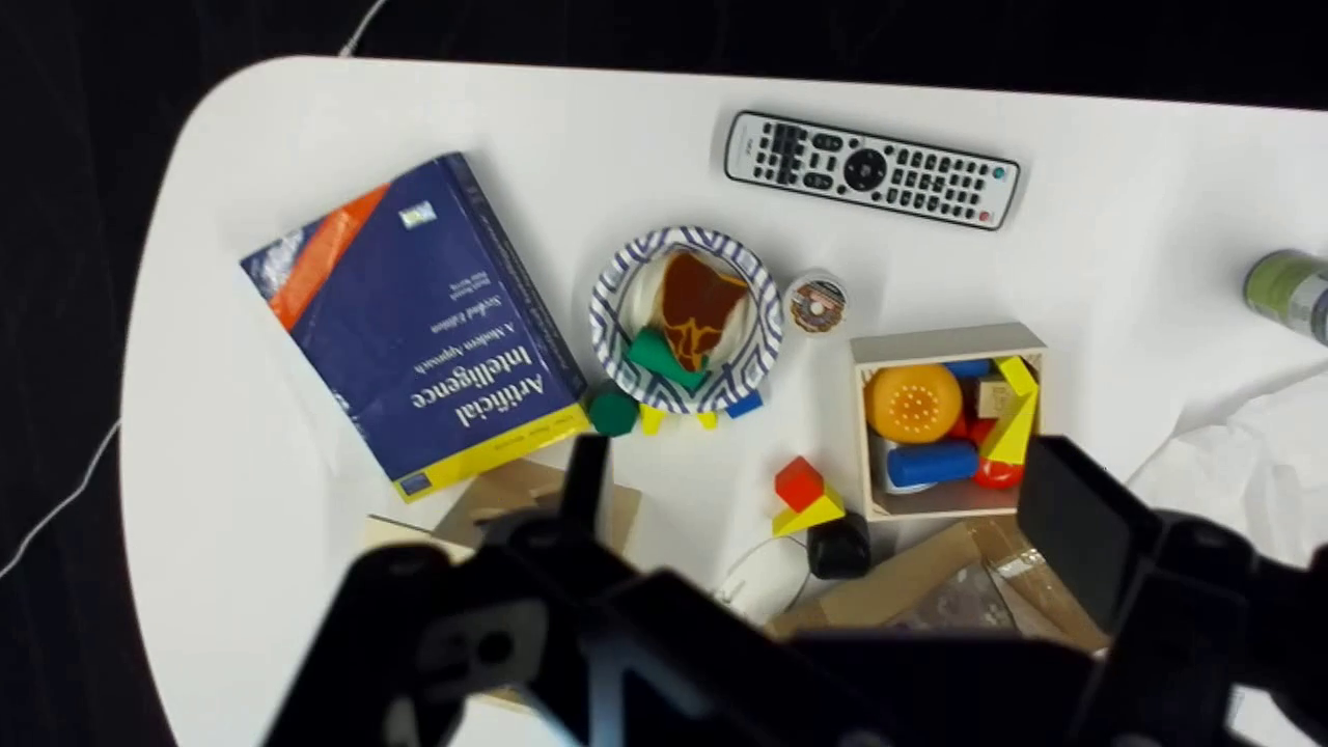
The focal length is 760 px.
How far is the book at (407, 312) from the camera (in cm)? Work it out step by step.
Physical size ~ 23.5 cm
Opposite edges: (347, 202), (493, 467)
Size in the image = sqrt((493 - 347)**2 + (467 - 202)**2) = 303 px
Depth = focal length * physical size / size in the image = 760 * 23.5 / 303 = 58.9 cm
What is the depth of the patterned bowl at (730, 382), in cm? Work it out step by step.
Physical size ~ 14.9 cm
Opposite edges: (589, 320), (782, 320)
Size in the image = 782 - 589 = 193 px
Depth = focal length * physical size / size in the image = 760 * 14.9 / 193 = 58.7 cm
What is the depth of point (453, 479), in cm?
64.0
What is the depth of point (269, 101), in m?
0.611
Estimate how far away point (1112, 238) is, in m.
0.558
